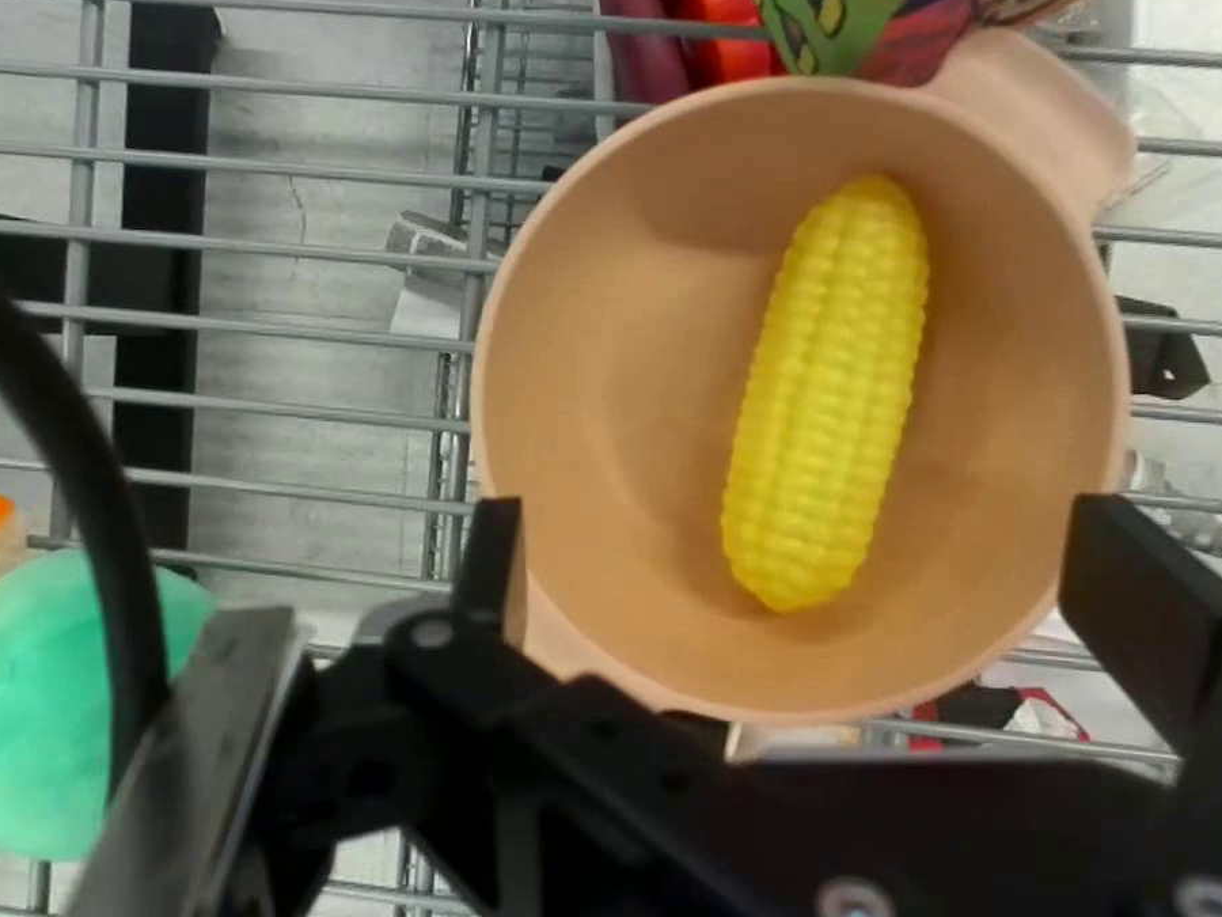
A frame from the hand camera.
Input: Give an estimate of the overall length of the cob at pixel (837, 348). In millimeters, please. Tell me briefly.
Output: At its longest, the cob at pixel (837, 348) measures roughly 93 millimeters.
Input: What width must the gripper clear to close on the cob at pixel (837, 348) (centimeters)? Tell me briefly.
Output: Edge to edge, the cob at pixel (837, 348) spans 3.4 centimeters.
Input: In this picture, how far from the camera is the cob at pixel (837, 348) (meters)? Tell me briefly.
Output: The camera is separated from the cob at pixel (837, 348) by 0.206 meters.
